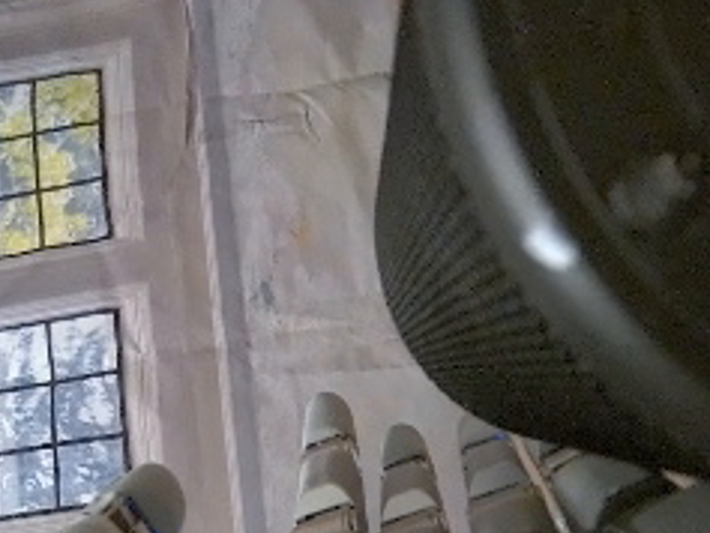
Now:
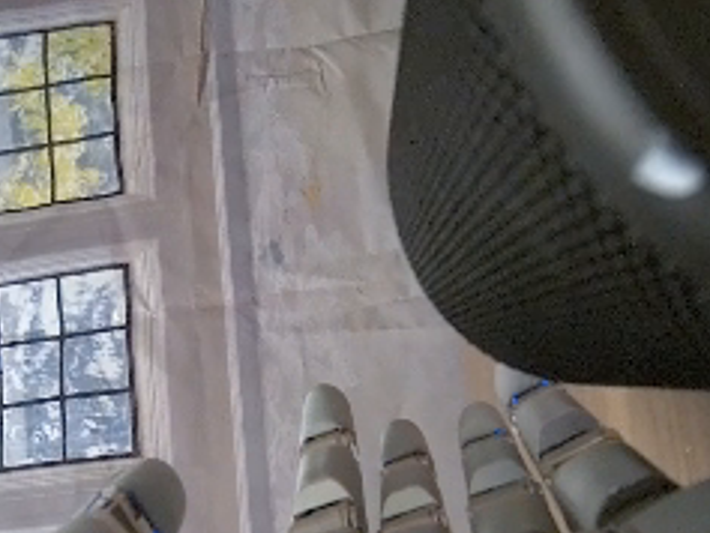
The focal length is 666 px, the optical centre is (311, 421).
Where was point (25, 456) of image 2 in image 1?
[18, 505]
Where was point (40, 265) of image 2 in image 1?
[31, 310]
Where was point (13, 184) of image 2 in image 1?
[1, 231]
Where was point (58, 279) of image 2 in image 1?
[48, 325]
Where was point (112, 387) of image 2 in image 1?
[104, 433]
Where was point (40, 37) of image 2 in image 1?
[27, 87]
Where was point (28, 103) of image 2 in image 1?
[16, 151]
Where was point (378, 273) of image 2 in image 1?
[369, 314]
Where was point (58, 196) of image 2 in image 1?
[47, 241]
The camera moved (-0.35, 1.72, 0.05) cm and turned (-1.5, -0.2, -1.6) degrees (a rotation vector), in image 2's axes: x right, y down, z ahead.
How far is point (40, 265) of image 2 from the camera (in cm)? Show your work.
Match in image 1: (31, 310)
Lens distortion: small, but non-square pixels can throw off triangulation
Depth by eye: about 64.8 cm
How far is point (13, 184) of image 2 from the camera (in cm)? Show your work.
Match in image 1: (1, 231)
Lens distortion: small, but non-square pixels can throw off triangulation
Depth by eye: about 65.9 cm
